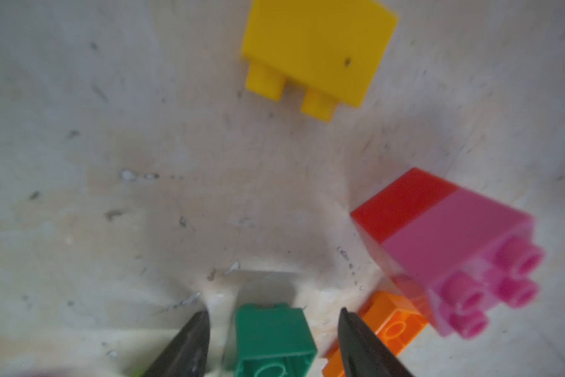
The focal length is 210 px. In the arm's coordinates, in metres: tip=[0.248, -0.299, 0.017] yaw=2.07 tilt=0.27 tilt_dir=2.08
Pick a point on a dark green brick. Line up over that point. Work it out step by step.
Dark green brick: at (273, 339)
Spot straight below the gripper: (269, 319)
Error right in the picture ≈ -0.002 m
Error up in the picture ≈ 0.005 m (measured parallel to the ground, though from here the point appears below the landing spot)
Picture right, in the arm's axes = (cos(yaw), sin(yaw)) = (cos(2.07), sin(2.07)) = (-0.479, 0.878)
Picture up, in the arm's axes = (-sin(yaw), cos(yaw)) = (-0.878, -0.479)
Move = error right * picture right + error up * picture up = -0.002 * (-0.479, 0.878) + 0.005 * (-0.878, -0.479) = (-0.003, -0.004) m
Goal = tip + move = (0.248, -0.299) + (-0.003, -0.004) = (0.245, -0.303) m
Length of the move = sqrt((-0.003)^2 + (-0.004)^2) = 0.005 m
Lined up already (within 0.02 m)? 0.005 < 0.02, so yes
